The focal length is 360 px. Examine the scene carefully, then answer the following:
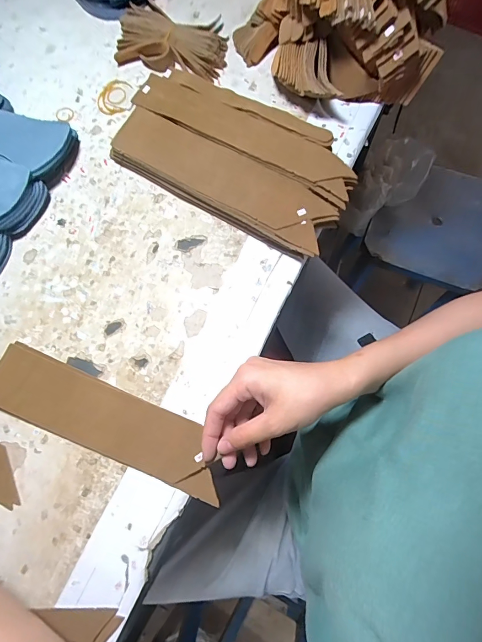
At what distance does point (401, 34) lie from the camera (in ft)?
1.15

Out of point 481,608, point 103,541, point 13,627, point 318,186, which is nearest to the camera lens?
point 481,608

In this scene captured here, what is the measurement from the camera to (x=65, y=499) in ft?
1.02

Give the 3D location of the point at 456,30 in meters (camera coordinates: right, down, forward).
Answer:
(0.832, -1.117, 1.415)

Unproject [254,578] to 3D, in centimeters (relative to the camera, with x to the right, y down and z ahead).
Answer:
(1.8, 32.8, 44.9)

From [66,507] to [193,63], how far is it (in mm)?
479

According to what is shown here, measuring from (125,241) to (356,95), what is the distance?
298 mm

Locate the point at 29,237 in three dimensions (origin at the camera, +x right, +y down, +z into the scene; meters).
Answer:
(-0.222, -0.087, 0.390)

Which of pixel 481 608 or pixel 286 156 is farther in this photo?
pixel 286 156

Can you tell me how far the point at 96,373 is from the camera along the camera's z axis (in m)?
0.34

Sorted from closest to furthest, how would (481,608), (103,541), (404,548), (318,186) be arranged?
(481,608)
(404,548)
(103,541)
(318,186)

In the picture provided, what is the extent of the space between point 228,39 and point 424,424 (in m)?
0.48

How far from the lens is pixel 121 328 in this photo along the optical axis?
0.36 metres

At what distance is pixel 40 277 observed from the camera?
37.7cm

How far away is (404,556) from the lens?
17.1 centimetres

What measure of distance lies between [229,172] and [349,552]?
1.091 feet

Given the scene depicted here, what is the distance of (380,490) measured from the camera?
214 millimetres

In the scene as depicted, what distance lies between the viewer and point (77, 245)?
38.6cm

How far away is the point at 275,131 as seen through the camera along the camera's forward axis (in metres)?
0.37

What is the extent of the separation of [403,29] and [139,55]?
0.952ft

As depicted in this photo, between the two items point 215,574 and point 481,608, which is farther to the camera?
point 215,574

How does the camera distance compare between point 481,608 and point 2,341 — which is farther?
point 2,341

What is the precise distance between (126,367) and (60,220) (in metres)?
0.18
